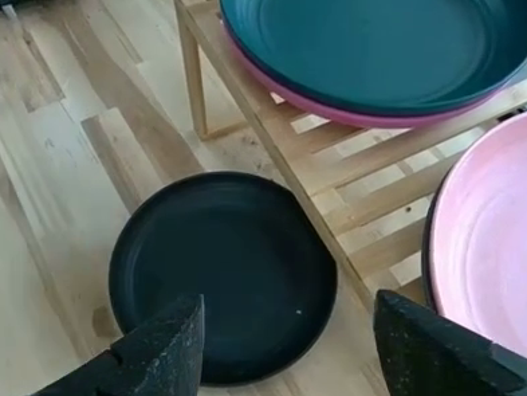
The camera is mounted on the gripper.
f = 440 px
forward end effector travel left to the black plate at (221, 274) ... 26.8 centimetres
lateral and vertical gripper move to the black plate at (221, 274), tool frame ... 3.7 centimetres to the left; 11.8 centimetres down
